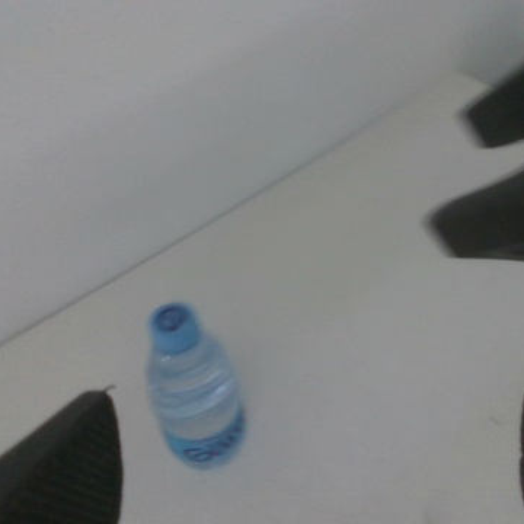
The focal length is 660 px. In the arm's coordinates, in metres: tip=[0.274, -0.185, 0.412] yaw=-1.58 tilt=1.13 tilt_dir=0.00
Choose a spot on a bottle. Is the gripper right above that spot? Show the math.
Bottle: pixel (192, 392)
Where the gripper would land: below the image
Offset right in the image ≈ -0.085 m
Offset up in the image ≈ 0.174 m
Image right, in the arm's axes = (cos(yaw), sin(yaw)) = (cos(-1.58), sin(-1.58)) = (-0.009, -1.000)
Image up, in the arm's axes = (-sin(yaw), cos(yaw)) = (1.000, -0.009)
Move = offset right * image right + offset up * image up = -0.085 * (-0.009, -1.000) + 0.174 * (1.000, -0.009) = (0.175, 0.083) m
Target = tip + move = (0.274, -0.185) + (0.175, 0.083) = (0.449, -0.102) m
Length of the move = sqrt(0.175^2 + 0.083^2) = 0.194 m
Lined up (within 0.02 m)? 0.194 >= 0.02, so no
